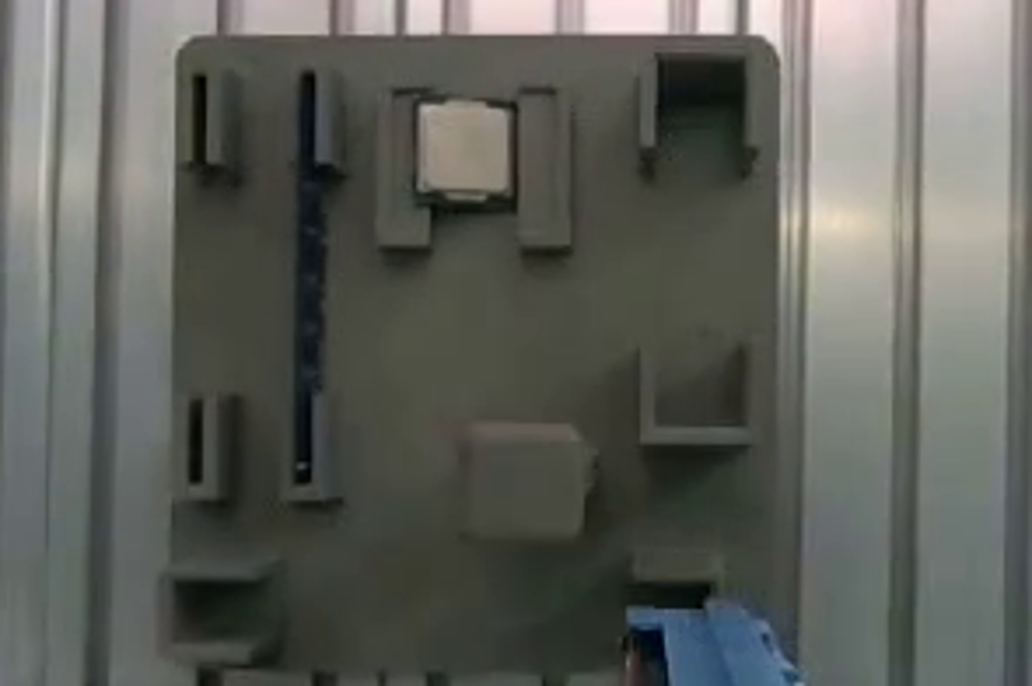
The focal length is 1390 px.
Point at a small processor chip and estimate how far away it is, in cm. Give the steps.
Pixel: (463, 145)
Endpoints: (463, 99), (463, 201)
Apparent size = 201 − 99 = 102 px
True size ≈ 3.4 cm
Distance = focal length × true size / apparent size = 1390 × 3.4 / 102 = 46.3 cm
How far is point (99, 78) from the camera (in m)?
0.487
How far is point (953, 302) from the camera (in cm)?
48.4
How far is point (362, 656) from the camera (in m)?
0.472
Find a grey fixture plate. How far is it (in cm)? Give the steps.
Pixel: (470, 369)
Endpoints: (173, 374), (781, 374)
Apparent size = 781 − 173 = 608 px
True size ≈ 20.8 cm
Distance = focal length × true size / apparent size = 1390 × 20.8 / 608 = 47.6 cm
